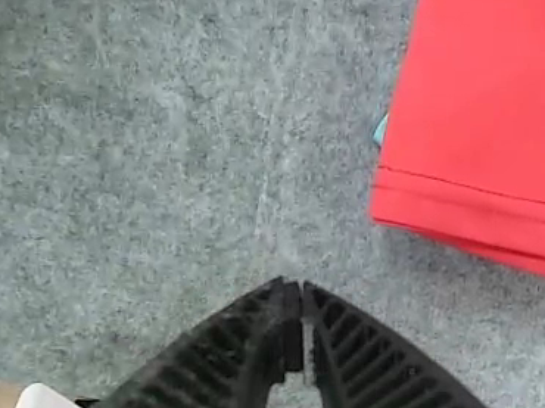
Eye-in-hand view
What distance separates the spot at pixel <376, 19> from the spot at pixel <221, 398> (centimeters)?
roughly 20.9 centimeters

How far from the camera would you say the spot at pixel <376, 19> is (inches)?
It's 10.7 inches away.

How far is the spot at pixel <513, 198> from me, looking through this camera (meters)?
It's roughly 0.225 meters from the lens.

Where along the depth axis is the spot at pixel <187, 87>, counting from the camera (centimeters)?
Its depth is about 26.2 centimeters.

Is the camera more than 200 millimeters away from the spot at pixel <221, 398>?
nope

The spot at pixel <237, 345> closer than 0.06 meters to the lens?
nope

